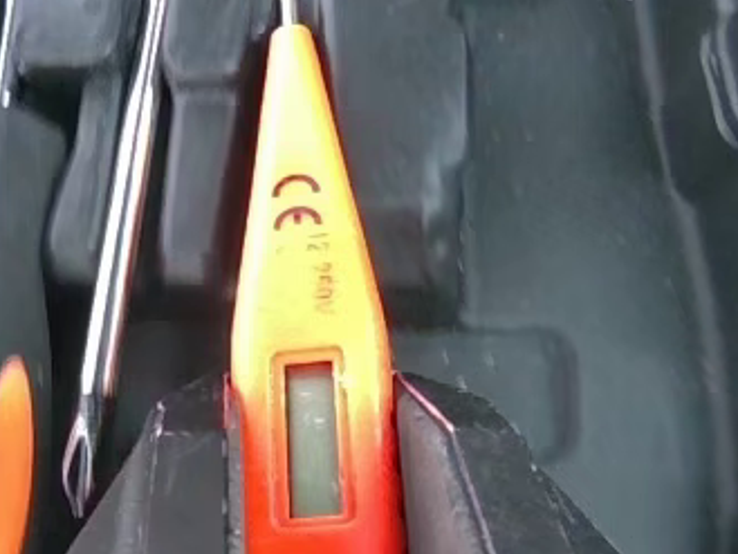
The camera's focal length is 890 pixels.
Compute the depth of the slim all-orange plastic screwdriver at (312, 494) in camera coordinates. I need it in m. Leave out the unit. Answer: 0.084
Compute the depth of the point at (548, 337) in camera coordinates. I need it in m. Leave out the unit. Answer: 0.127
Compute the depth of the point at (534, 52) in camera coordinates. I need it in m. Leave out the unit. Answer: 0.145
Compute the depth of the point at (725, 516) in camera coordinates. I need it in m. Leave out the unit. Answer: 0.117
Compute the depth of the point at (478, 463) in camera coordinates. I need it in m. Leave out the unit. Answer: 0.075
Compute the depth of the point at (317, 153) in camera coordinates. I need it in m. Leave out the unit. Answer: 0.105
